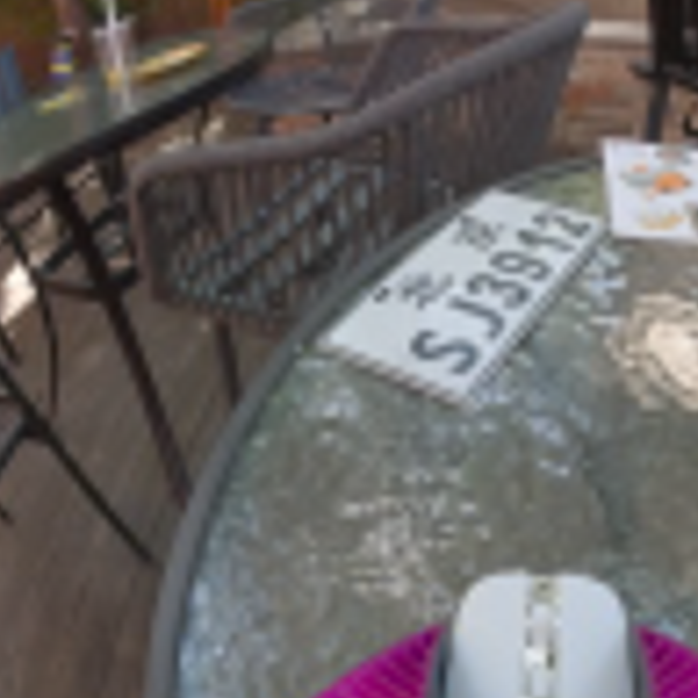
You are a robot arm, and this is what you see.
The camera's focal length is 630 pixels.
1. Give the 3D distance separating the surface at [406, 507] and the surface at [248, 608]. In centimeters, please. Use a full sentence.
The direct distance between the surface at [406, 507] and the surface at [248, 608] works out to 7.3 cm.
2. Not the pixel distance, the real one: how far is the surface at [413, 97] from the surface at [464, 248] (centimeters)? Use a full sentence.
The straight-line distance between the surface at [413, 97] and the surface at [464, 248] is 26.9 cm.
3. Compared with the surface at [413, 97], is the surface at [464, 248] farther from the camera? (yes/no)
No.
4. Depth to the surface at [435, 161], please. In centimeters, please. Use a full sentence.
From where the picture was taken, the surface at [435, 161] is about 65.3 cm away.
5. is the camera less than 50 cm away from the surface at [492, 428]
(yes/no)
Yes.
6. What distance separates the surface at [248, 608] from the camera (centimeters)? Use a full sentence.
The surface at [248, 608] has a depth from the camera of 21.7 cm.
